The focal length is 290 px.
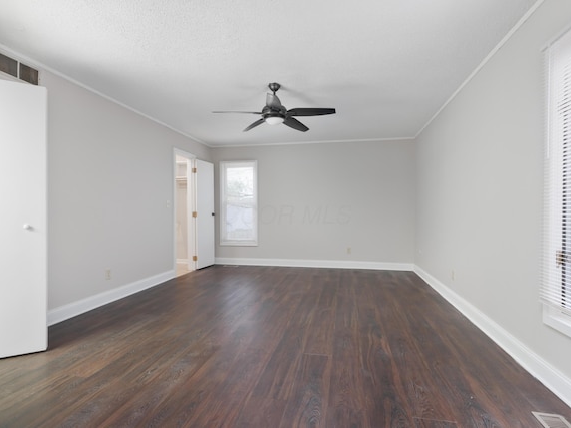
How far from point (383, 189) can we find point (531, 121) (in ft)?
11.9

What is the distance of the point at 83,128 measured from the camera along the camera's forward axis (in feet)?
10.6

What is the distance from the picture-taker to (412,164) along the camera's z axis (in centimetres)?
551

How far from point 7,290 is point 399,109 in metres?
4.61

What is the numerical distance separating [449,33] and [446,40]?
98 millimetres

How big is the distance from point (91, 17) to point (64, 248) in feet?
7.17

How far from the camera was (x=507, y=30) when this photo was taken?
2.21 meters

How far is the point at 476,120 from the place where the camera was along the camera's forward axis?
2862 mm

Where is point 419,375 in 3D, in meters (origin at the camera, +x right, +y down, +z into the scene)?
(0.90, 1.09, 1.92)

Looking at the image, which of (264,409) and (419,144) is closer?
(264,409)

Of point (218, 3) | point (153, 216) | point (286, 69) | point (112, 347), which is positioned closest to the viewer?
point (218, 3)

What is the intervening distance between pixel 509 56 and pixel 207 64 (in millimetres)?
2596

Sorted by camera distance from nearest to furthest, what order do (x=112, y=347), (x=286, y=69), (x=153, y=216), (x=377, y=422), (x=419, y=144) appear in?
1. (x=377, y=422)
2. (x=112, y=347)
3. (x=286, y=69)
4. (x=153, y=216)
5. (x=419, y=144)

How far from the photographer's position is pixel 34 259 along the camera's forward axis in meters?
2.26

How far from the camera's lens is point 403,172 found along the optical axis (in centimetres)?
555

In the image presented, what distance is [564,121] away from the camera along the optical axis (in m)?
1.71

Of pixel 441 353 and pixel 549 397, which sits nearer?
pixel 549 397

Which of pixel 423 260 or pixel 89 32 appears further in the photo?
pixel 423 260

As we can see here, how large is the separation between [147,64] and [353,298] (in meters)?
3.52

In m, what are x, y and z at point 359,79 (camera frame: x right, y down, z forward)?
(0.80, -1.44, 3.07)

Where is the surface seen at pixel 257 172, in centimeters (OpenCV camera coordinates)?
(-60, -88, 612)

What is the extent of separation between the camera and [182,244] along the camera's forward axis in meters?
6.54

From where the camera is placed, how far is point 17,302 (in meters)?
2.21
